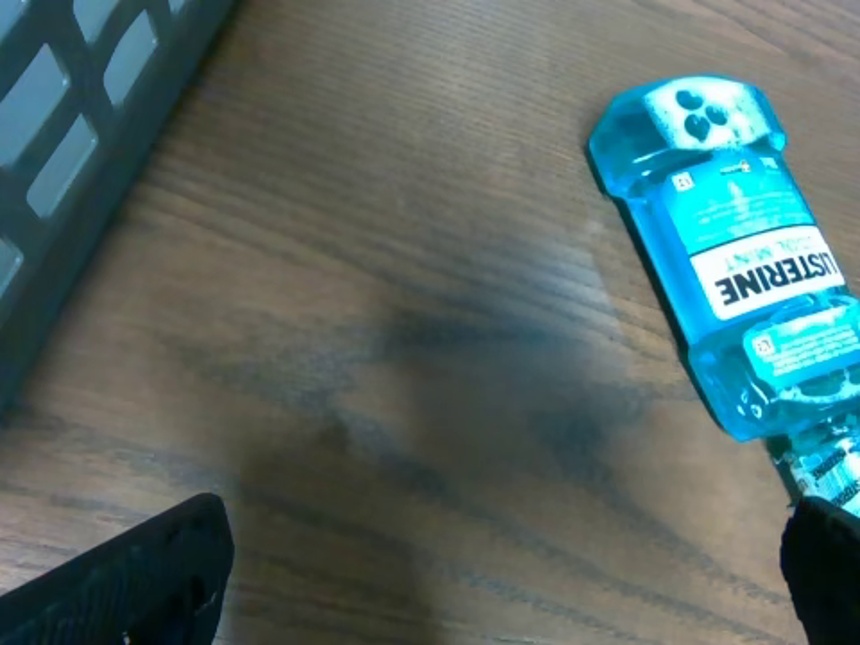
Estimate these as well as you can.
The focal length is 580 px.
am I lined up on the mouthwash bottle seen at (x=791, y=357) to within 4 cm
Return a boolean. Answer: False
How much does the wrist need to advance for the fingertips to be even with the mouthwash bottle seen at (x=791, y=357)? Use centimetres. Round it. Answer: 9 cm
